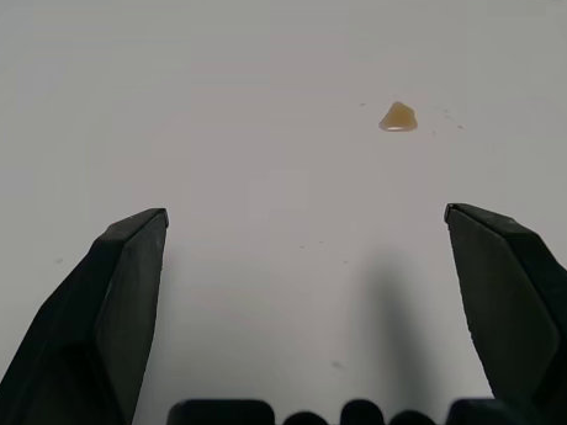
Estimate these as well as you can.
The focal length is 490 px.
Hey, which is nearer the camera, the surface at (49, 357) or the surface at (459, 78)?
surface at (49, 357)
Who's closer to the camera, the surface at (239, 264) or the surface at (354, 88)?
surface at (239, 264)
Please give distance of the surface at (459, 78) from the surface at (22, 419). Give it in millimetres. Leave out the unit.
208
